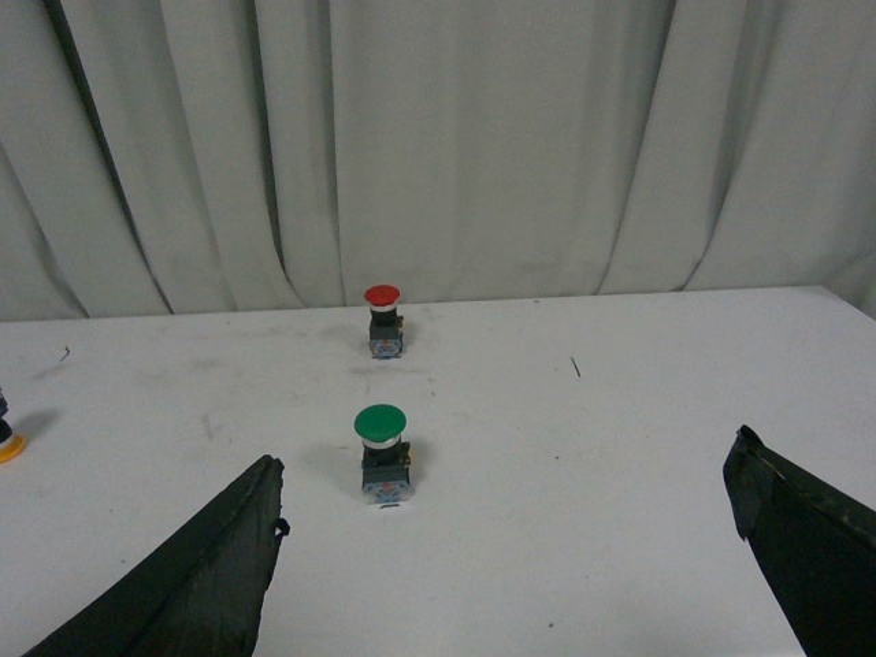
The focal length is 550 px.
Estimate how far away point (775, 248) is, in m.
0.685
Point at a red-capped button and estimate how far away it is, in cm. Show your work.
Position in the image: (381, 294)
Edges: (364, 295), (398, 295)
Apparent size = 398 - 364 = 34 px
Actual size ≈ 3.6 cm
Depth = focal length * actual size / apparent size = 550 * 3.6 / 34 = 58.2 cm
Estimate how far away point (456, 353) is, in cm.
61.4
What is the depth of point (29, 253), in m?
0.658
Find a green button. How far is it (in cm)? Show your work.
Position in the image: (378, 423)
Edges: (355, 422), (405, 422)
Apparent size = 405 - 355 = 50 px
Actual size ≈ 3.8 cm
Depth = focal length * actual size / apparent size = 550 * 3.8 / 50 = 41.8 cm
